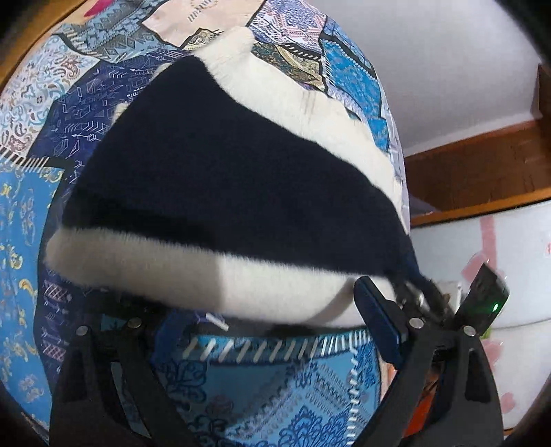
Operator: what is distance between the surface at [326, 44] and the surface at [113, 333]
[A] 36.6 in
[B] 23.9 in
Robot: [B]
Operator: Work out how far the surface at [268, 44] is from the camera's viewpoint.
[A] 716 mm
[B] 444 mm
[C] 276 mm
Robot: [C]
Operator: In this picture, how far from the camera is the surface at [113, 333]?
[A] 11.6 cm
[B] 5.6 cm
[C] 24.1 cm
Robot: [B]
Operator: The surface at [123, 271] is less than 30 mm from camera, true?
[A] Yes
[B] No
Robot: [B]
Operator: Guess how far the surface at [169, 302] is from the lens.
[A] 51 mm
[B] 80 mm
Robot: [B]
